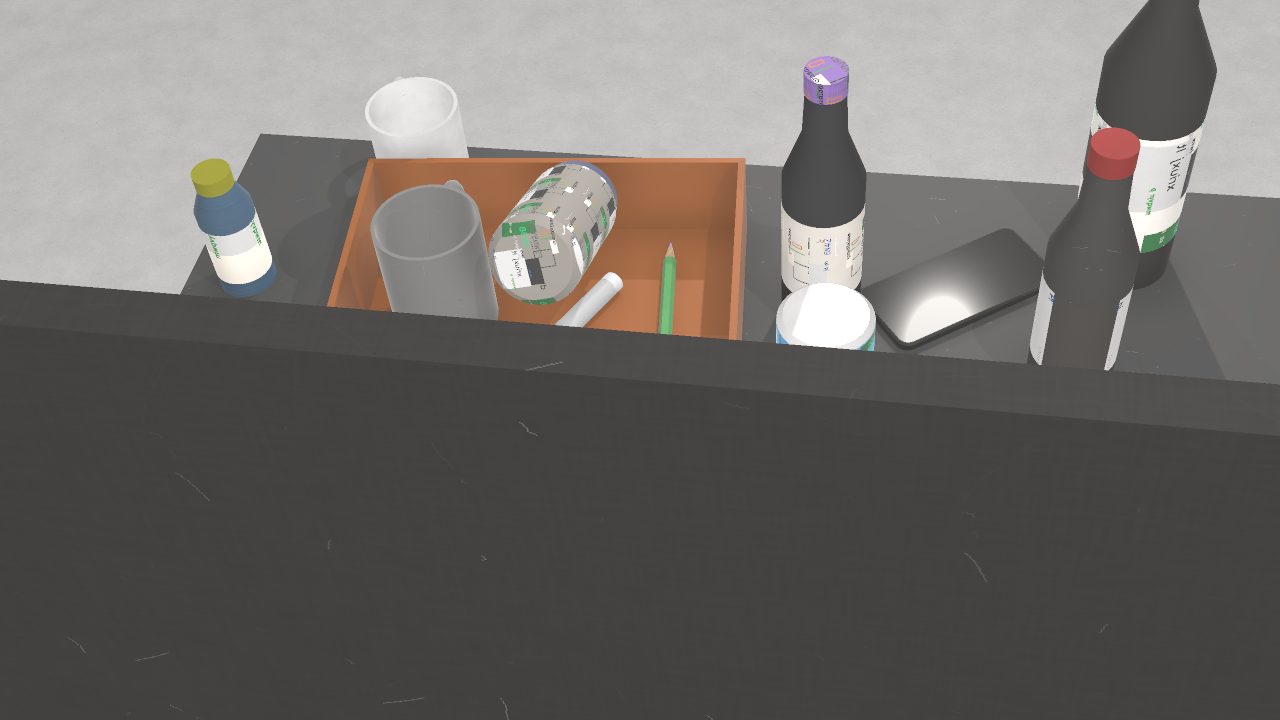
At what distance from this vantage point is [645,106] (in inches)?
100.63

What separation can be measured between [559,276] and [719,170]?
18.6 cm

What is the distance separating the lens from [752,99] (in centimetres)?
254.9

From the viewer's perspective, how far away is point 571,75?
2.62 metres

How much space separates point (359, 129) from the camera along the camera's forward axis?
2.57m

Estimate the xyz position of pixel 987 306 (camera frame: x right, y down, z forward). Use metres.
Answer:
(0.264, -0.041, 1.192)

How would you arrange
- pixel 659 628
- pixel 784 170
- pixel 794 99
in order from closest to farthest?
pixel 659 628, pixel 784 170, pixel 794 99

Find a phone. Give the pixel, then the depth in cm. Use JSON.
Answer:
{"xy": [955, 288], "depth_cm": 120.7}

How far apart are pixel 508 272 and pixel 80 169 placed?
1.66 meters

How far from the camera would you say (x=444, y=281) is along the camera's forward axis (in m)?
1.15

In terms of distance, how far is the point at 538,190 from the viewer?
3.799ft

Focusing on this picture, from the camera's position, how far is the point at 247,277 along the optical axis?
1.25 metres

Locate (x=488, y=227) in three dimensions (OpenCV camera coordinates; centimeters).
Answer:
(-12.5, -10.9, 129.4)

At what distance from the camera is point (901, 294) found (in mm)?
1206

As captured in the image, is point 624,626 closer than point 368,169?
Yes

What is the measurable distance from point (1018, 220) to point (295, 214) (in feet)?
1.97

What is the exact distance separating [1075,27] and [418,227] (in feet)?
5.67

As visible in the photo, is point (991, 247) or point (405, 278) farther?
point (991, 247)
